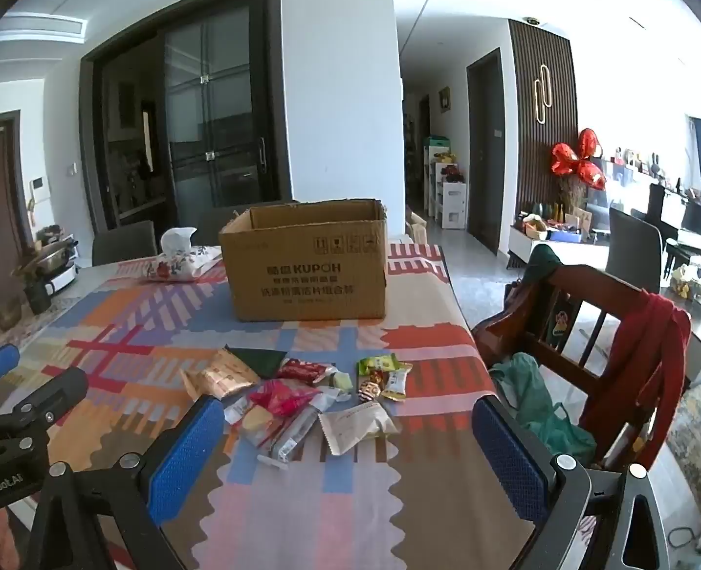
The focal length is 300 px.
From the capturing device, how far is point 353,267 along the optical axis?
39.9 centimetres

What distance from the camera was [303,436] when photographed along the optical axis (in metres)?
0.25

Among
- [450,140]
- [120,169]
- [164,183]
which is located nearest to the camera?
[164,183]

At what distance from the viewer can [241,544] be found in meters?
0.15

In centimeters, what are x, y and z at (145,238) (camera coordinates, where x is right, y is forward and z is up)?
(-78.4, 95.6, 19.3)

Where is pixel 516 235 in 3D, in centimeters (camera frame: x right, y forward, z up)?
(134.0, 216.1, 42.4)

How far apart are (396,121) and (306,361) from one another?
1.41 m

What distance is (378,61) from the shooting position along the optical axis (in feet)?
3.99

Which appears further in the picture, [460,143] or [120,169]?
[460,143]

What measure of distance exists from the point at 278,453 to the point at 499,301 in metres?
2.01

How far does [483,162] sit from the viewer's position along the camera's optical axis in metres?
2.97

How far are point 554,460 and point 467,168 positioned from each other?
12.371 feet

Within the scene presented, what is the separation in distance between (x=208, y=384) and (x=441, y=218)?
3.71 metres

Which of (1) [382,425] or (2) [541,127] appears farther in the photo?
(2) [541,127]

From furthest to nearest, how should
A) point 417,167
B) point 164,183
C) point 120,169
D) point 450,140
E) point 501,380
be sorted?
point 417,167 > point 450,140 > point 120,169 > point 164,183 > point 501,380

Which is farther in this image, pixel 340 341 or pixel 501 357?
pixel 501 357

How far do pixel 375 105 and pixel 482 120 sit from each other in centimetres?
221.9

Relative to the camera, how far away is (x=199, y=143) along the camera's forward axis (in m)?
1.48

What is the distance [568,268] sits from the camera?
45.5 centimetres

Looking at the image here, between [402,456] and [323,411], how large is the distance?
88 mm

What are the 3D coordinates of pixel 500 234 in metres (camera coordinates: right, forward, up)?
(1.417, 2.590, 0.501)

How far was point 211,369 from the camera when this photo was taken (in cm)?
29.4

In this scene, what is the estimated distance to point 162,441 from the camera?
0.07 metres
